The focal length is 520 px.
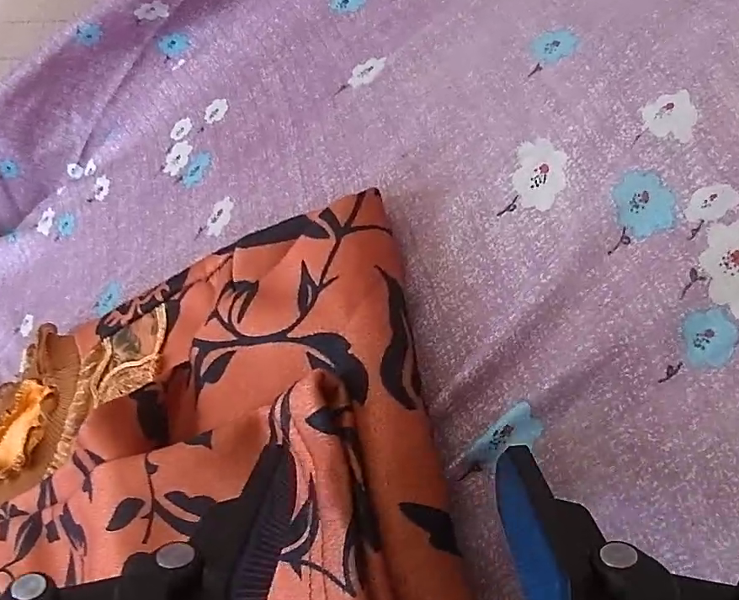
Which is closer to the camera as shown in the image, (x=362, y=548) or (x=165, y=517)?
(x=362, y=548)

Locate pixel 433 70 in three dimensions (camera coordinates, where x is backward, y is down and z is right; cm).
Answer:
(-22.0, -10.6, 2.8)

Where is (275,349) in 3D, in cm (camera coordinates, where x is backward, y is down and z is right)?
(-16.6, 1.6, -3.0)

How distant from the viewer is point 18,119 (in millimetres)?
369

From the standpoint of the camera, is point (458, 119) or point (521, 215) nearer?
point (521, 215)

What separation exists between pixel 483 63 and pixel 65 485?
0.268 meters

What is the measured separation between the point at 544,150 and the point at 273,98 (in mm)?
169

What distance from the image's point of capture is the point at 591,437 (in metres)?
0.123

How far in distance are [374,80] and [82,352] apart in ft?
0.676

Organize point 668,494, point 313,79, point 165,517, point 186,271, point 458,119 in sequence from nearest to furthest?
point 668,494, point 165,517, point 458,119, point 186,271, point 313,79

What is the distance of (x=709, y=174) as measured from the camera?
132 millimetres

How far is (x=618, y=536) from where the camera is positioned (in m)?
0.108

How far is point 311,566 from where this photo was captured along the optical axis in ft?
0.398

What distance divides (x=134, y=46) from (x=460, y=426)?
1.277 feet

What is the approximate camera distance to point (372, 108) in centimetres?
22.7

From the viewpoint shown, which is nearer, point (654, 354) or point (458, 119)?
point (654, 354)

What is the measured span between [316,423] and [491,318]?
61 millimetres

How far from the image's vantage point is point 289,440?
0.460 ft

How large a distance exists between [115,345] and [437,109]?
0.190 meters

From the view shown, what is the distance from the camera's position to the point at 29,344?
312 millimetres

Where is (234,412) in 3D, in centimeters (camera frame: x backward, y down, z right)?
(-16.5, 3.7, -4.5)

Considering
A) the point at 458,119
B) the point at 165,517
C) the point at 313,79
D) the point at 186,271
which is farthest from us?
the point at 313,79

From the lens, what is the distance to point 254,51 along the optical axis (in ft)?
0.990
